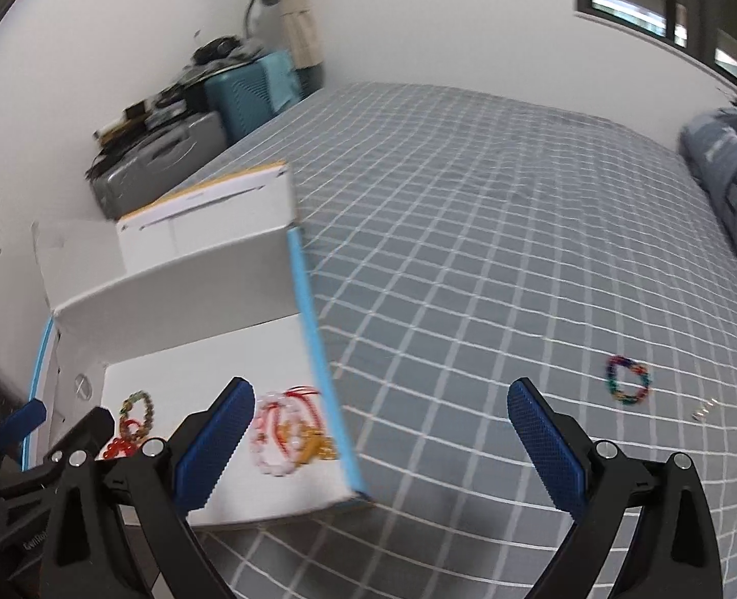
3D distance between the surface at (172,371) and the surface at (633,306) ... 61.0 cm
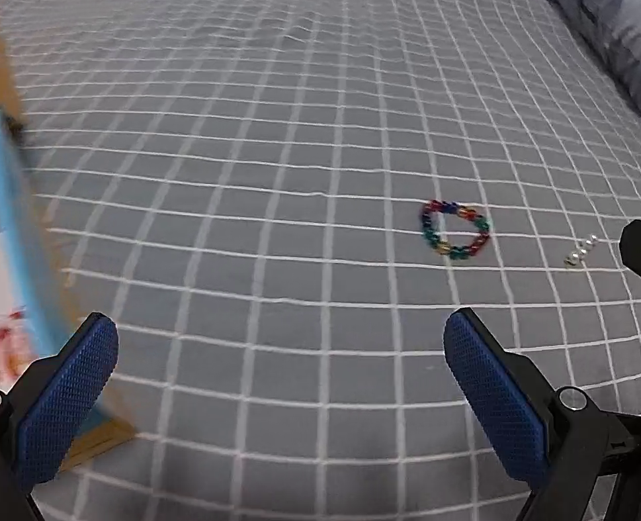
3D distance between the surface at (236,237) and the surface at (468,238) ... 19.7 cm
